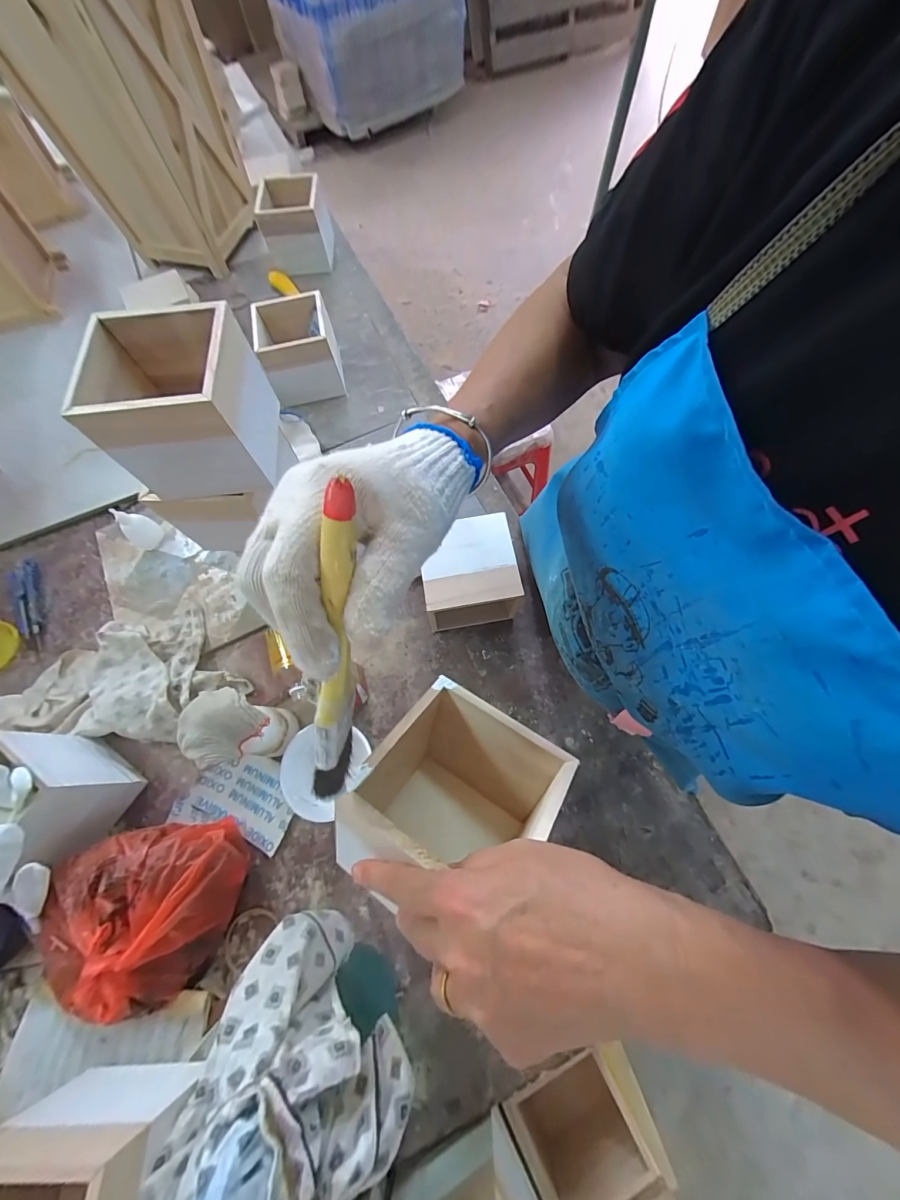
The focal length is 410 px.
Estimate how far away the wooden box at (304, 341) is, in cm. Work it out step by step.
Edges: (282, 296), (306, 405)
Real size across the line of sight ≈ 20.1 cm
Apparent size = sqrt((306 - 282)^2 + (405 - 296)^2) = 112 px
Distance = focal length * real size / apparent size = 410 * 20.1 / 112 = 73.6 cm
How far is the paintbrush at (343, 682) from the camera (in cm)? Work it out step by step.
Edges: (339, 475), (331, 799)
Real size across the line of sight ≈ 15.3 cm
Apparent size = sqrt((339 - 331)^2 + (799 - 475)^2) = 324 px
Distance = focal length * real size / apparent size = 410 * 15.3 / 324 = 19.4 cm
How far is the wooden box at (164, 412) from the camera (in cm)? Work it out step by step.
Edges: (63, 408), (280, 408)
Real size across the line of sight ≈ 21.0 cm
Apparent size = 280 - 63 = 217 px
Distance = focal length * real size / apparent size = 410 * 21.0 / 217 = 39.7 cm
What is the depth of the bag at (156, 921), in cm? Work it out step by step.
Edges: (40, 920), (232, 920)
Real size across the line of sight ≈ 21.4 cm
Apparent size = 232 - 40 = 192 px
Distance = focal length * real size / apparent size = 410 * 21.4 / 192 = 45.7 cm
